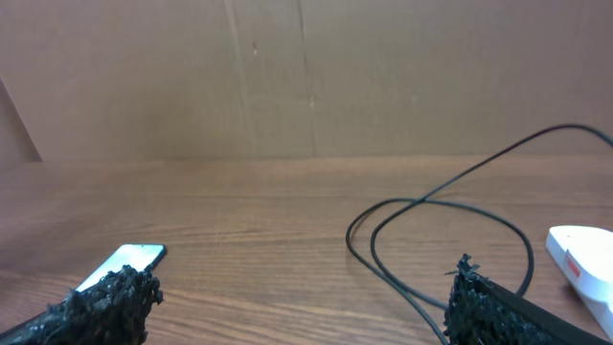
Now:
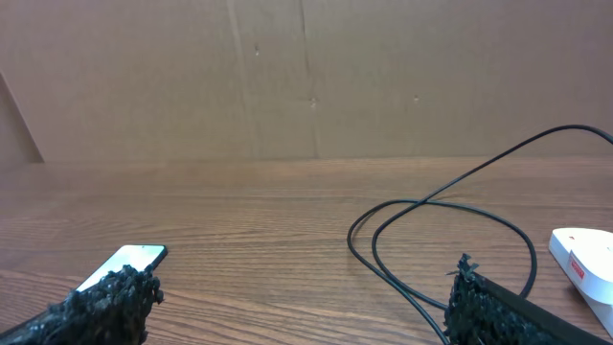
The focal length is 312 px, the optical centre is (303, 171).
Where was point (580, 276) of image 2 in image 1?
[576, 275]
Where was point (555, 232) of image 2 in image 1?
[551, 230]
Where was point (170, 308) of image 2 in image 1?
[169, 307]
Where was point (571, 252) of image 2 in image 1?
[567, 251]
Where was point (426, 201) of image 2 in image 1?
[425, 200]
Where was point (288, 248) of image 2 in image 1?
[287, 247]
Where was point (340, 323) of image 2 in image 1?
[339, 322]
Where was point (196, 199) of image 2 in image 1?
[195, 198]
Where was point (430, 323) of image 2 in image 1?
[428, 322]
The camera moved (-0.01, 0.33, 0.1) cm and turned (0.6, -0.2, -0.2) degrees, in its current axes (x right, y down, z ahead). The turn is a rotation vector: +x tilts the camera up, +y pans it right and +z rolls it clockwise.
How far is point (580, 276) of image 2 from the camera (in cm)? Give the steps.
Match in image 1: (576, 275)
Lens distortion: small
Corrected for the turn = (576, 275) rotated by (-0.6, 0.2, 0.2) degrees = (579, 280)
Parallax in y = 280 - 276 = 4 px, too small to triangulate
Estimated depth ≈ 27.7 cm
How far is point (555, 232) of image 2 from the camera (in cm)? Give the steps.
Match in image 1: (551, 230)
Lens distortion: small
Corrected for the turn = (551, 230) rotated by (-0.6, 0.2, 0.2) degrees = (553, 234)
Parallax in x = 553 - 555 = -2 px, too small to triangulate
Estimated depth ≈ 32.9 cm
